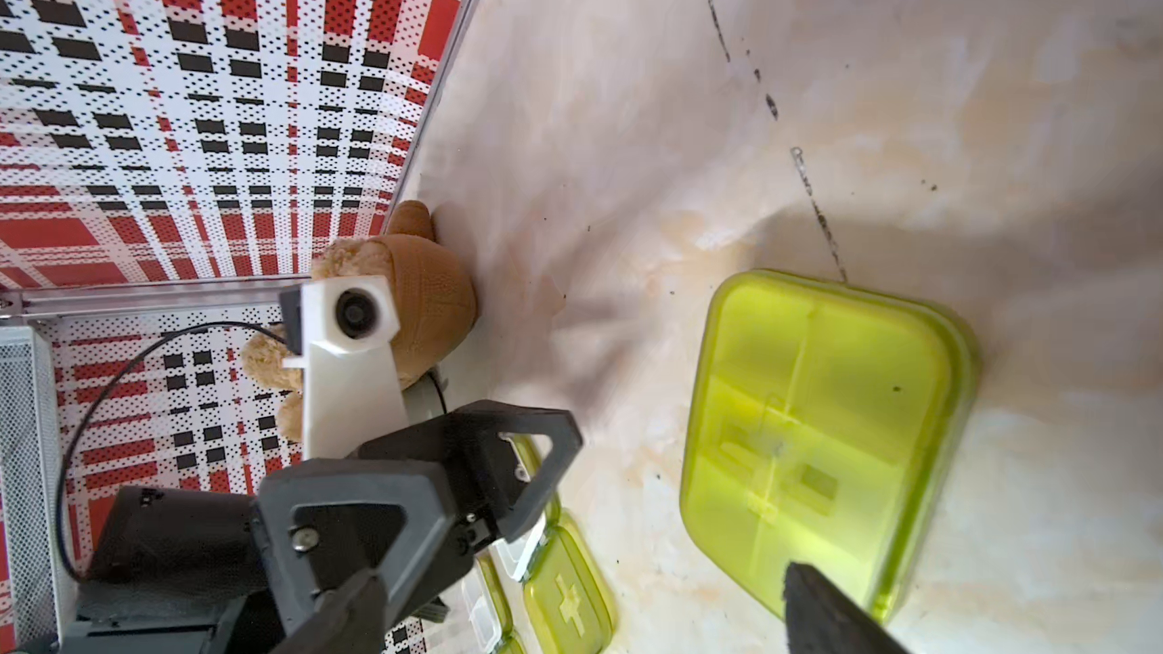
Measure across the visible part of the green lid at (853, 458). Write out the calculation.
Physical span ≈ 7.3 cm
Opposite edges: (689, 425), (943, 476)
Span in the image = √((943 - 689)² + (476 - 425)²) = 259 px
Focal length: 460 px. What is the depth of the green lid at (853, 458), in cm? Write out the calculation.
Distance = focal length · physical span / span in the image = 460 · 7.3 / 259 = 13.0 cm
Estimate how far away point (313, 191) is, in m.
0.57
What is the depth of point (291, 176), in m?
0.54
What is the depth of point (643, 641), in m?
0.24
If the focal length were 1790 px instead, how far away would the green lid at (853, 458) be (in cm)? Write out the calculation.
Distance = focal length · physical span / span in the image = 1790 · 7.3 / 259 = 50.5 cm
